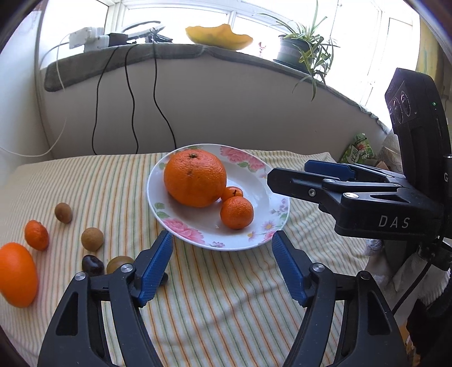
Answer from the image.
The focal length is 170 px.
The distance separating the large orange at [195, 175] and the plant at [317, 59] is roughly 15.7 inches.
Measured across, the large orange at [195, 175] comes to 2.8 inches.
